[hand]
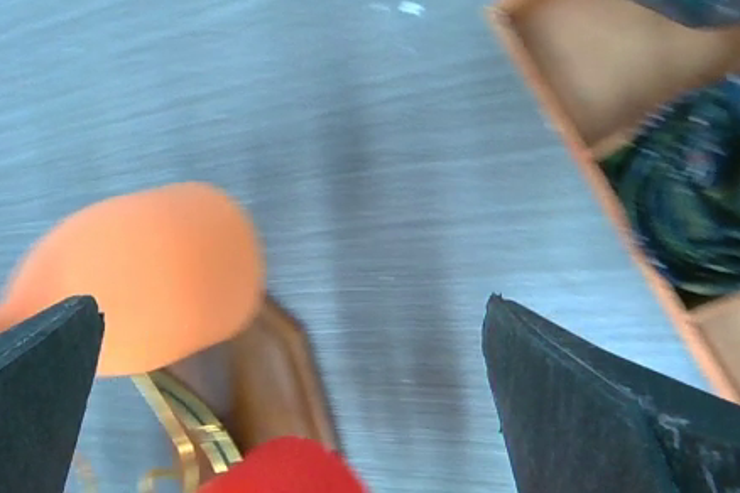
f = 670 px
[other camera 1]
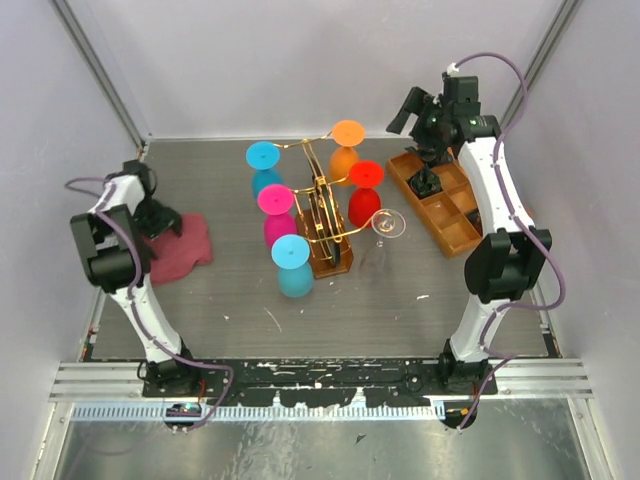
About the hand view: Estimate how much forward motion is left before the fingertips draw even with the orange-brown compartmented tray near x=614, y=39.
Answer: around 20.9 cm
